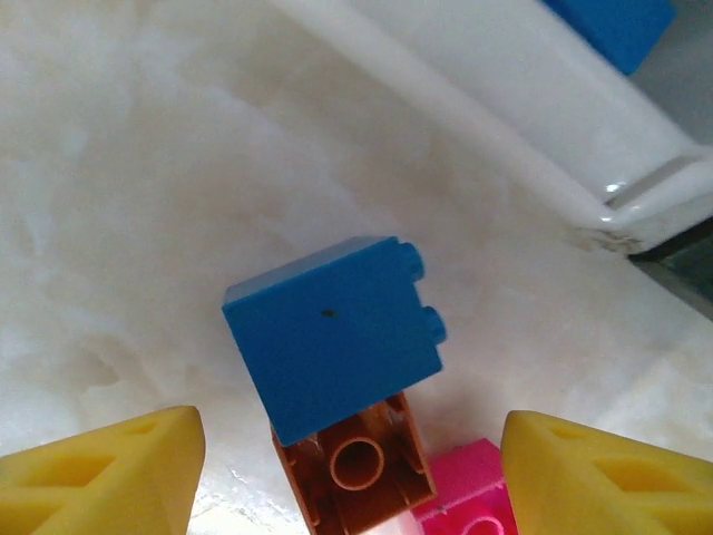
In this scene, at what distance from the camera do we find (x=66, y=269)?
0.10m

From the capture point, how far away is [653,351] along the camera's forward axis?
0.15m

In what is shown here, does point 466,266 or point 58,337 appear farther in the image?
point 466,266

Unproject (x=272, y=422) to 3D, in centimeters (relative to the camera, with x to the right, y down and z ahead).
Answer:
(-1.5, 3.1, 8.8)

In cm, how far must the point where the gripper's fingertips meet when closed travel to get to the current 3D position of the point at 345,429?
1.0

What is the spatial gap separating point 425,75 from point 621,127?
0.138 ft

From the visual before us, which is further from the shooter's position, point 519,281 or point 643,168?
point 519,281

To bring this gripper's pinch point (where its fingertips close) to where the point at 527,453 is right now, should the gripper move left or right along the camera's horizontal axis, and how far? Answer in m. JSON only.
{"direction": "right", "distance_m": 0.033}

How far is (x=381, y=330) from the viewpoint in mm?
92

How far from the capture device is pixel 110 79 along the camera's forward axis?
10.4 cm

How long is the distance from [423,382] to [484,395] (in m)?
0.02

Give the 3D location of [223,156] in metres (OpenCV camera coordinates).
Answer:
(-0.032, -0.029, 0.112)

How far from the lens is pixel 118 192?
0.11 metres

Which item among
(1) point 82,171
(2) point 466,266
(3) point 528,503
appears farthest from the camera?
(2) point 466,266

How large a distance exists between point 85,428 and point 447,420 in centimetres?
9.9

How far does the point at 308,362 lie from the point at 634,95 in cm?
8.5

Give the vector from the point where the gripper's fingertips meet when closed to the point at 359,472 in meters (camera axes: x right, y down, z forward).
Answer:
(0.002, 0.014, 0.012)

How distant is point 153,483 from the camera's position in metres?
0.07

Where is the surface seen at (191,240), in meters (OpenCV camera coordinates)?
(-0.040, -0.008, 0.111)

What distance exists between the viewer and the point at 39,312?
0.10 metres

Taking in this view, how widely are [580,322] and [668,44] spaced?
0.275 feet

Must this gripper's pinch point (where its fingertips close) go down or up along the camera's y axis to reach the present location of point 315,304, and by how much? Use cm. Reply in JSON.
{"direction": "up", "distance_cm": 2.8}

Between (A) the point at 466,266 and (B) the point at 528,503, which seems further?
(A) the point at 466,266

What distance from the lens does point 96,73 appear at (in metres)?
0.10

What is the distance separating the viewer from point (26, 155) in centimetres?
10.1

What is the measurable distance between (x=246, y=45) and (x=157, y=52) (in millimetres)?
22

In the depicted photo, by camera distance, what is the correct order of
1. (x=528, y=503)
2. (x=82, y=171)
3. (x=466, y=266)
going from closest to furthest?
(x=528, y=503) → (x=82, y=171) → (x=466, y=266)
